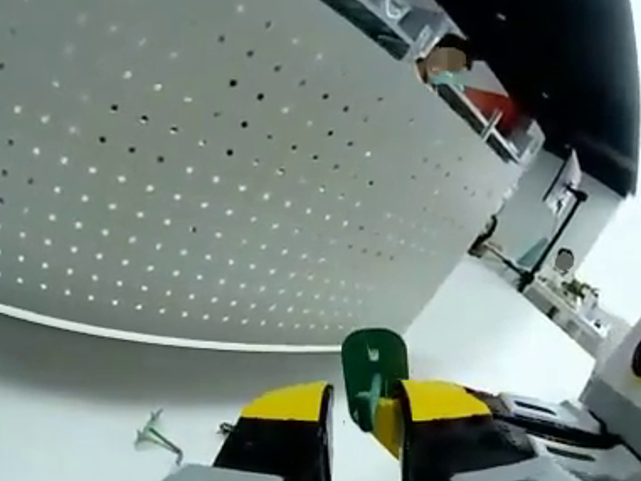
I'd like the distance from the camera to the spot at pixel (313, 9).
About 9.2 inches.

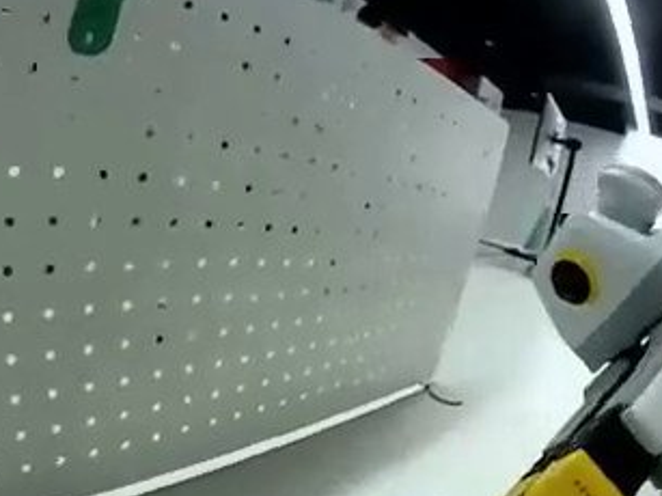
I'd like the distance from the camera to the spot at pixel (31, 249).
About 8.2 inches.

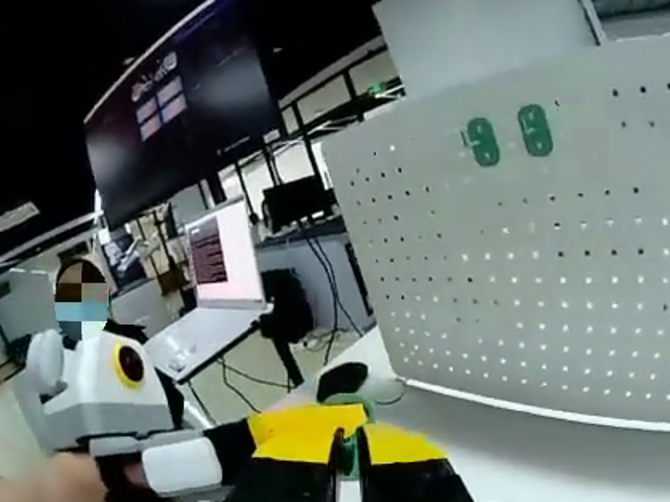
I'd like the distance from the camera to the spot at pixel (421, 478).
About 2.6 inches.

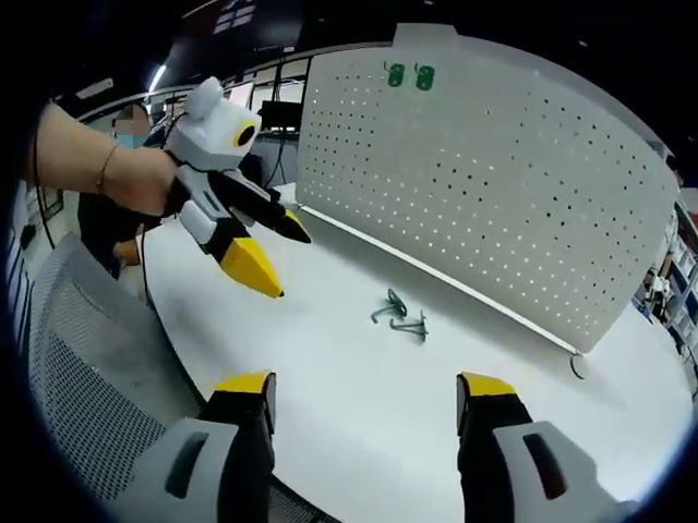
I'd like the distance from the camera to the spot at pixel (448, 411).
About 7.6 inches.

